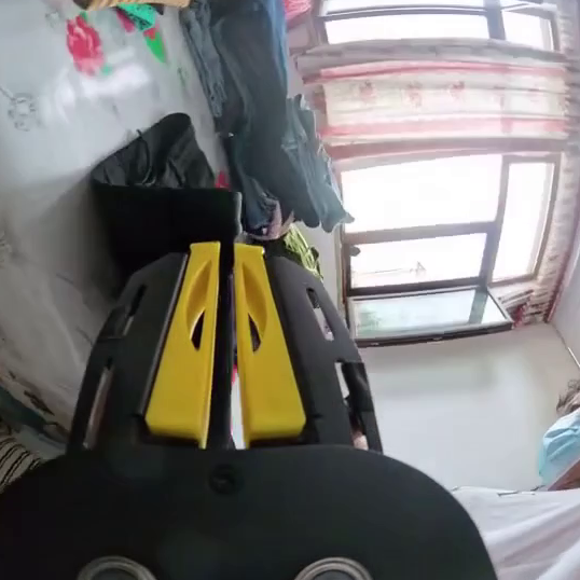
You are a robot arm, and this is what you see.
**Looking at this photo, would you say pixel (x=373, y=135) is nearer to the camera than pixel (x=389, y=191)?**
yes

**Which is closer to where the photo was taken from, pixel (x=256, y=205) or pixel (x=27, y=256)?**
That's pixel (x=27, y=256).

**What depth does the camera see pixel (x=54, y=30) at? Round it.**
Pixel (x=54, y=30) sits about 20 centimeters away.

